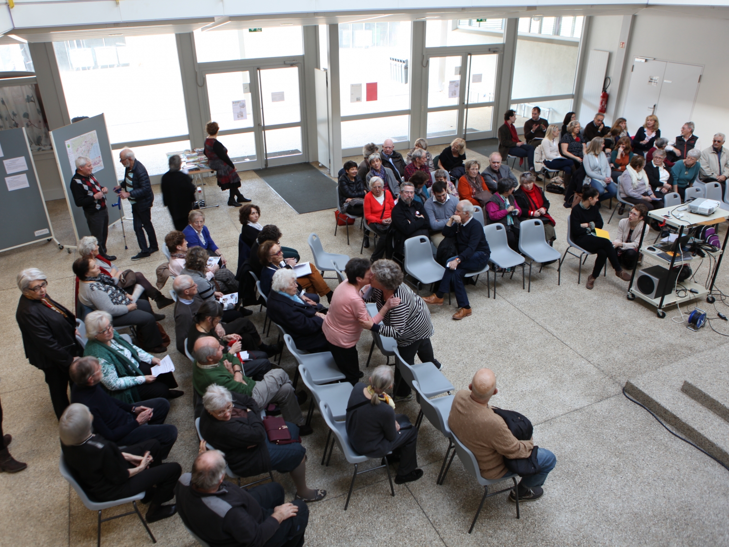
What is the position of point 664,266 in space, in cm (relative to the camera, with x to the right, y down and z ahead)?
(376, -8, 656)

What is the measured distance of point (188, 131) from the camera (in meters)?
10.4

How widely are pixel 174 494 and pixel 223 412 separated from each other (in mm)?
1205

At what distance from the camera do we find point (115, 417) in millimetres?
3712

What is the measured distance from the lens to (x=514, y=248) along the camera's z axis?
7.09 meters

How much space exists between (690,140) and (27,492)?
10.8 meters

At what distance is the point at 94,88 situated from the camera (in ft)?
31.4

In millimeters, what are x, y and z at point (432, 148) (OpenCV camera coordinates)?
(1635, -3021, 12519)

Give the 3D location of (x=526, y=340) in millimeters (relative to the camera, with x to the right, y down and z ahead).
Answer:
(1818, 751, 5834)

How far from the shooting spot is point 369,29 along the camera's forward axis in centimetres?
1105

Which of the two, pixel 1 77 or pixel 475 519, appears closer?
pixel 475 519

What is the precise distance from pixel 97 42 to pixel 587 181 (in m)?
9.28

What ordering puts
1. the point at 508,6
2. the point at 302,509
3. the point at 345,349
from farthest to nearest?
the point at 508,6 → the point at 345,349 → the point at 302,509

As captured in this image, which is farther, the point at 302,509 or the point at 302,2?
the point at 302,2

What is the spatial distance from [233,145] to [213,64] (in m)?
1.67

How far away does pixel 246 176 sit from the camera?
11113mm

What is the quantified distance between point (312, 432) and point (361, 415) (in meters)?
1.24

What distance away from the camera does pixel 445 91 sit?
40.6ft

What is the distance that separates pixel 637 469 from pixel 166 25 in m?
6.83

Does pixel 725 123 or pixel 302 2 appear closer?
pixel 302 2

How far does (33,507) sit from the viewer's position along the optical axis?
3865 millimetres

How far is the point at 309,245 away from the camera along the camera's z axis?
6658 mm

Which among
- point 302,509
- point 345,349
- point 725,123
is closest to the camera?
point 302,509
